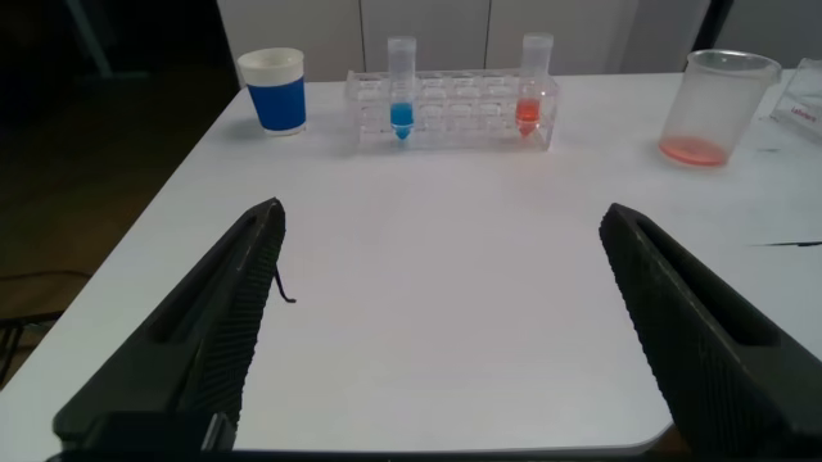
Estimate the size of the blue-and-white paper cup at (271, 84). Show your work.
Real size ~ 10.7 cm
Edges: (269, 49), (274, 135)
Apparent size = sqrt((274 - 269)**2 + (135 - 49)**2) = 86 px
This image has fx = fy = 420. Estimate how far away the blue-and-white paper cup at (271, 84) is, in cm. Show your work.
Depth = focal length * real size / apparent size = 420 * 10.7 / 86 = 52.3 cm
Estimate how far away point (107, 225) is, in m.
1.666
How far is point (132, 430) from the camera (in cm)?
5.6
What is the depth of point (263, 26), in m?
1.219
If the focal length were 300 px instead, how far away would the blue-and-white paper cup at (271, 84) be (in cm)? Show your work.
Depth = focal length * real size / apparent size = 300 * 10.7 / 86 = 37.3 cm
